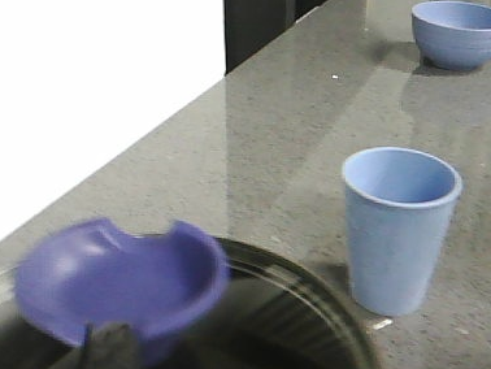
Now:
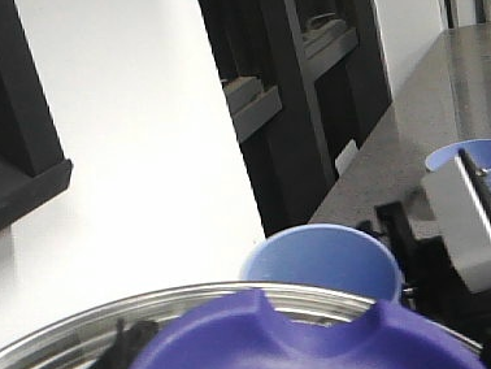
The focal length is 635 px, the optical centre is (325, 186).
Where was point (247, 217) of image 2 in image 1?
[211, 3]
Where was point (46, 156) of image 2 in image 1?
out of view
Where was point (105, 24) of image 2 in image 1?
out of view
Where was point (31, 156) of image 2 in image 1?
out of view
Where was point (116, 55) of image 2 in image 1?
out of view
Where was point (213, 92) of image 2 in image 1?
out of view
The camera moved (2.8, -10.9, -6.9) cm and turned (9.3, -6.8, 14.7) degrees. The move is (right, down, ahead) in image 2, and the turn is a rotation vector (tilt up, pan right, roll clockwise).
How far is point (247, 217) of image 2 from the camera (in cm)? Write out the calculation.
Match in image 1: (211, 3)
Lens distortion: small
Without the rotation = (211, 3) rotated by (-9.3, 6.8, -14.7) degrees = (261, 135)
Shift in y = 135 − 217 = -82 px
Pixels from centre = 135 − 186 = -51 px
Depth = (focal length × move down − pixels from centre × move ahead) / shift = (635 × (-10.9) − (-51) × (-6.9)) / (-82) = (-6921.5 − 351.9) / (-82) = -7273.4 / (-82) = 88.7 cm
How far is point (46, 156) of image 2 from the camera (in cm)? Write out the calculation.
Match in image 1: out of view, so can't triangulate
Estimated depth ≈ 47.9 cm
